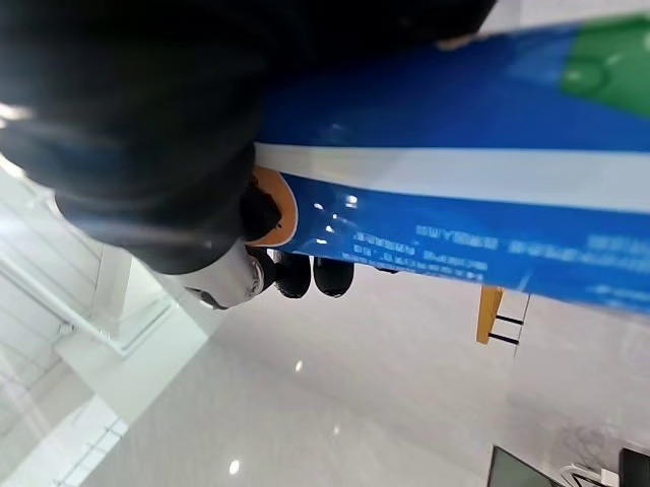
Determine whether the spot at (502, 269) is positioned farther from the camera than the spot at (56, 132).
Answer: yes
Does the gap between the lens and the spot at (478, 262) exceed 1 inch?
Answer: yes
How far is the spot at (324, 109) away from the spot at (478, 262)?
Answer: about 1.8 inches
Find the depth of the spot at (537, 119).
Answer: about 2.0 inches
